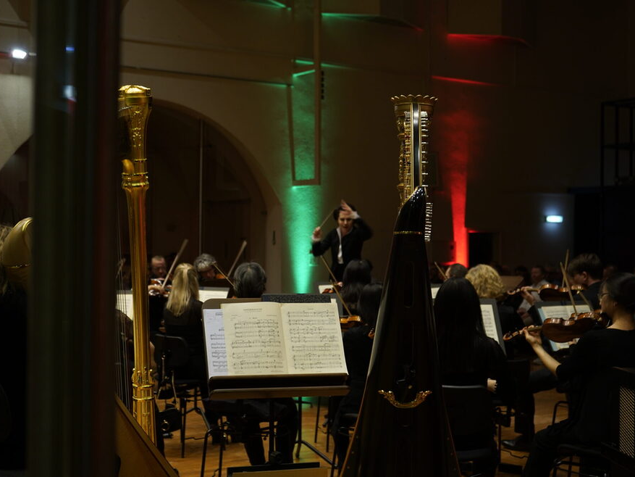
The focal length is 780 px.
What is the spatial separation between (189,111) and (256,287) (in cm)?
448

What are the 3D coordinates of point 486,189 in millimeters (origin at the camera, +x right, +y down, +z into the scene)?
(2509, -724, 11486)

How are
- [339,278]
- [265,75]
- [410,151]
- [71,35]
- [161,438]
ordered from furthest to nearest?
[265,75]
[339,278]
[161,438]
[410,151]
[71,35]

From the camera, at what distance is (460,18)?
11.0 m

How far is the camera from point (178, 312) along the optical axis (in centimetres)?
536

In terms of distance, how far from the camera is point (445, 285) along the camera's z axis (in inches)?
141

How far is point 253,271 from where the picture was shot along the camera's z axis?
4.79m

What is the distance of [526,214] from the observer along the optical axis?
471 inches

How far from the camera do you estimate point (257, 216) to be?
388 inches

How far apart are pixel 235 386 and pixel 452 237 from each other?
8.23 meters

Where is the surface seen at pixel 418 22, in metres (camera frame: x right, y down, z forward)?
(1.37, -2.91, 10.47)

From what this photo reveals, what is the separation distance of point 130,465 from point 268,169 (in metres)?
7.41

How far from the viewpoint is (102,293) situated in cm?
44

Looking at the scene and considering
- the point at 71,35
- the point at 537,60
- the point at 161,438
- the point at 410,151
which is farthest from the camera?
the point at 537,60

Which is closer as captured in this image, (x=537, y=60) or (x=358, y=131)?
(x=358, y=131)

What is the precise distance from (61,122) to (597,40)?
13501 mm

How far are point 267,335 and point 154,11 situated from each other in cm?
595

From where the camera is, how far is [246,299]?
353 cm

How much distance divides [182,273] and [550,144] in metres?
8.35

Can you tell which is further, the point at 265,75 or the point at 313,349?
the point at 265,75

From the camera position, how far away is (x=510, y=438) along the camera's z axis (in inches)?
232

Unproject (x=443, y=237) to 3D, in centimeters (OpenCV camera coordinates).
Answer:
(180, -2, 1110)

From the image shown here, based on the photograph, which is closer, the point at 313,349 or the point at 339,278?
the point at 313,349
